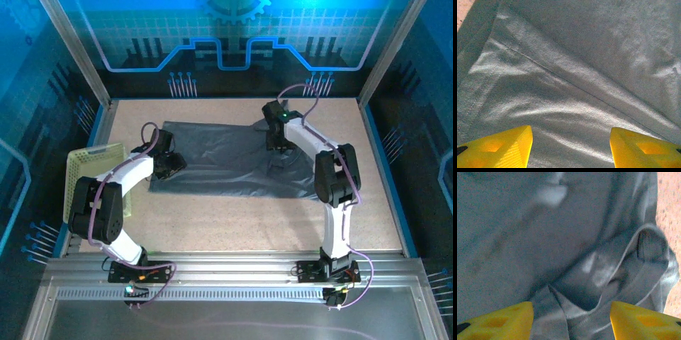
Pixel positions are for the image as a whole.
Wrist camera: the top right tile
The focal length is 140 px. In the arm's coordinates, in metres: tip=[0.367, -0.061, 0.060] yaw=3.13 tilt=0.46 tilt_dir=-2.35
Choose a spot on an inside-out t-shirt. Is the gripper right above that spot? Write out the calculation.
Inside-out t-shirt: pixel (572, 69)
Where the gripper would land: (555, 110)
Error right in the picture ≈ 0.019 m
Error up in the picture ≈ 0.042 m
Picture right, in the arm's axes = (cos(yaw), sin(yaw)) = (cos(3.13), sin(3.13)) = (-1.000, 0.012)
Picture up, in the arm's axes = (-sin(yaw), cos(yaw)) = (-0.012, -1.000)
Move = error right * picture right + error up * picture up = 0.019 * (-1.000, 0.012) + 0.042 * (-0.012, -1.000) = (-0.020, -0.042) m
New position = tip + move = (0.367, -0.061) + (-0.020, -0.042) = (0.347, -0.103) m
Length of the move = sqrt((-0.020)^2 + (-0.042)^2) = 0.047 m
Lined up (within 0.02 m)? 0.047 >= 0.02, so no
